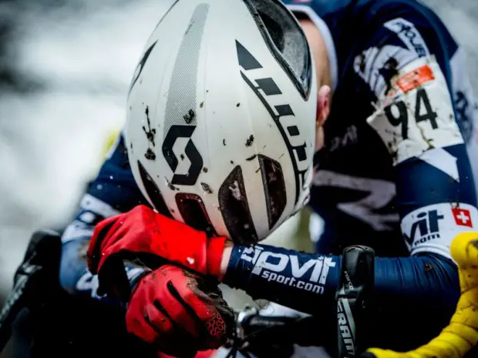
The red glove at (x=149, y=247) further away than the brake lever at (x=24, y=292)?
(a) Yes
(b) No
b
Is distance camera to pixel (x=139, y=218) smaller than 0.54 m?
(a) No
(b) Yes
a
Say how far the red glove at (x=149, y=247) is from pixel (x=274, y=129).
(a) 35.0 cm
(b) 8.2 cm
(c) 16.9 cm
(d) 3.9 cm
c
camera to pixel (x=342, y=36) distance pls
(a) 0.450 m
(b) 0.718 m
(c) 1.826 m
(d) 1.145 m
d
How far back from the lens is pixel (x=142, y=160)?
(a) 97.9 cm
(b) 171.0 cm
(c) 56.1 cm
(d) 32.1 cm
a
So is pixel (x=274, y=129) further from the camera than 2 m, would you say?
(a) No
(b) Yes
a
